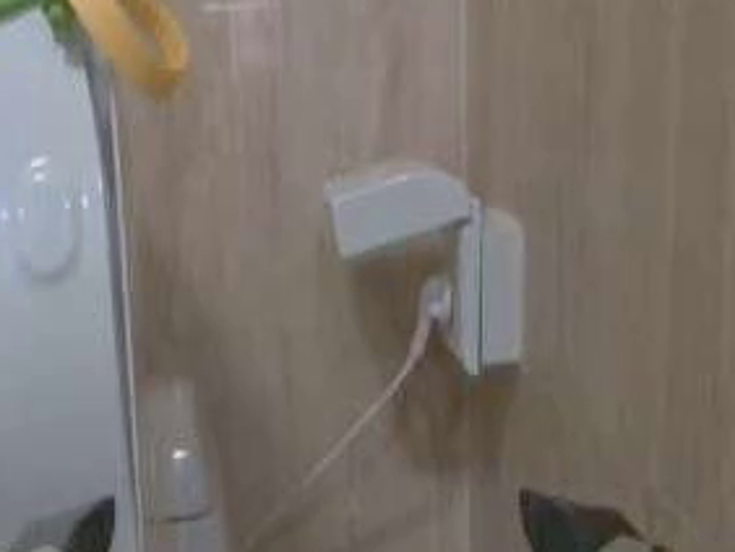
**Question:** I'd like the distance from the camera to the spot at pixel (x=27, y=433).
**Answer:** 42.0 cm

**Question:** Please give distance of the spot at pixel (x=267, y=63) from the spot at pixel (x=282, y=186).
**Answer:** 9.1 cm

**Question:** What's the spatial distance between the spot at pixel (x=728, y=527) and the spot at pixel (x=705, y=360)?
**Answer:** 6.7 cm

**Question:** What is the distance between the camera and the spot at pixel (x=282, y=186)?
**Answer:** 83.4 cm

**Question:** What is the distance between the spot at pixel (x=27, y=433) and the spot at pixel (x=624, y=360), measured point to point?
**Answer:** 36.8 cm

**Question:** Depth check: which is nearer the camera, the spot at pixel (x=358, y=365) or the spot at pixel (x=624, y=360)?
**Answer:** the spot at pixel (x=624, y=360)

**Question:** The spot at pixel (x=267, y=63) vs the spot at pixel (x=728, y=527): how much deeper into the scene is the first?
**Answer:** 36.2 cm

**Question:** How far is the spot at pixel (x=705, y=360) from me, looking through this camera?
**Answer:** 47.7 cm

